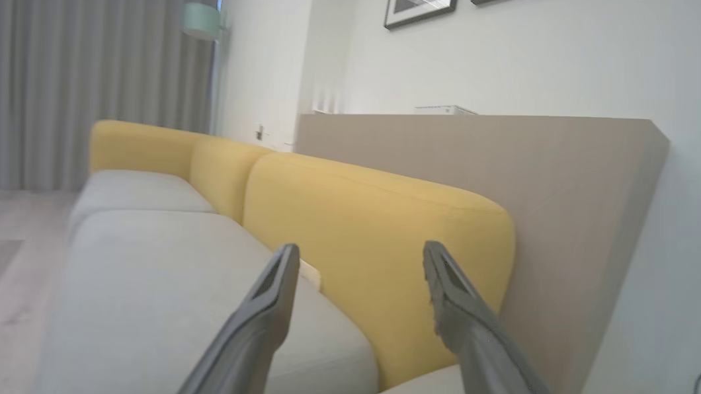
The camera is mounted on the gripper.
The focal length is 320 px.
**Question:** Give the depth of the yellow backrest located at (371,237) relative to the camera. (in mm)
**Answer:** 768 millimeters

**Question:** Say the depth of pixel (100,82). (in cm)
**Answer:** 283.6 centimeters

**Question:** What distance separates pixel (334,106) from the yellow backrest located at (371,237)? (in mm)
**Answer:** 1288 millimeters

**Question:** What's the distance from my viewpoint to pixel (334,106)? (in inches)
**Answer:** 74.5 inches

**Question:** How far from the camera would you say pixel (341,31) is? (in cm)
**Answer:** 187.9 centimeters

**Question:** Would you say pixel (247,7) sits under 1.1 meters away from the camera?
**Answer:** no

